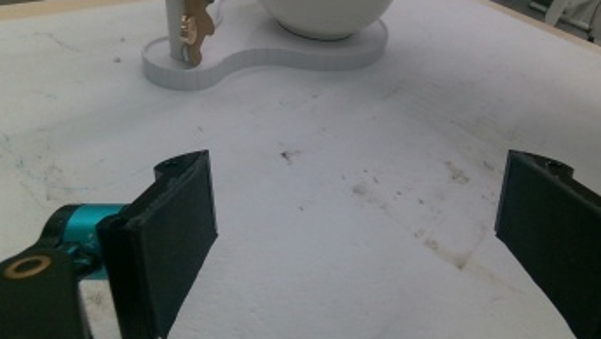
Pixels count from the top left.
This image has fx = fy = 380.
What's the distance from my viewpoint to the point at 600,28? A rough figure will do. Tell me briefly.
About 237 cm from the camera.
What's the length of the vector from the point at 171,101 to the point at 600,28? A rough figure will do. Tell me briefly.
That's roughly 309 cm.
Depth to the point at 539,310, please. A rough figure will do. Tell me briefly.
I'd say 18 cm.
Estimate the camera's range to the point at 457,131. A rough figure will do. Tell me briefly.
Looks like 29 cm.
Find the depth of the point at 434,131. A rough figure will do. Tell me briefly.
I'd say 29 cm.
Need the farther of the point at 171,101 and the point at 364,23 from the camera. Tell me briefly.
The farther one is the point at 364,23.
